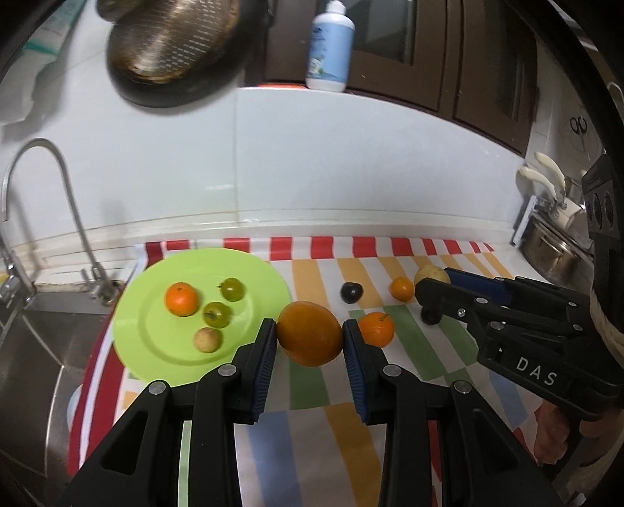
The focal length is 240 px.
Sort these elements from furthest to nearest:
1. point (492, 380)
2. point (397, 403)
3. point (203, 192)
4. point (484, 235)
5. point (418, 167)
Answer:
point (484, 235) > point (418, 167) > point (203, 192) > point (492, 380) > point (397, 403)

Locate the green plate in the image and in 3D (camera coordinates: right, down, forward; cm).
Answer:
(155,351), at (-16.1, 9.0, 20.2)

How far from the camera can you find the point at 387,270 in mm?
361

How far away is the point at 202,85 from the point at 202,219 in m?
0.200

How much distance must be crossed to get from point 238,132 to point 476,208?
50.2 centimetres

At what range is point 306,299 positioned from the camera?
299mm

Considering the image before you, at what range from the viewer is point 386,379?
7.2 centimetres

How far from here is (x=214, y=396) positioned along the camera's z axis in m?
0.063

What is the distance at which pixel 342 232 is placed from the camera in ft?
1.269

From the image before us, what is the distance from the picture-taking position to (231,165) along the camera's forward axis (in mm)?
302

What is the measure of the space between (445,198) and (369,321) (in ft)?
1.068

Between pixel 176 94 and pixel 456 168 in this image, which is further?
pixel 456 168

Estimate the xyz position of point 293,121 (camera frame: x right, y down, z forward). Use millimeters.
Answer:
(-21, -193, 282)

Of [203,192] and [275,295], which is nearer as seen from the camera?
[275,295]

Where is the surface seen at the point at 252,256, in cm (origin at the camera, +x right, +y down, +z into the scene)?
(-7.9, -1.2, 32.5)

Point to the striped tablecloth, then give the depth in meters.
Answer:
(409, 362), 0.230 meters

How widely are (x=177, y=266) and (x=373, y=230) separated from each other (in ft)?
1.037

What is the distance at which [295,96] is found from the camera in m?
0.259

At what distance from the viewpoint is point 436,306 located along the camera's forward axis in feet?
0.439
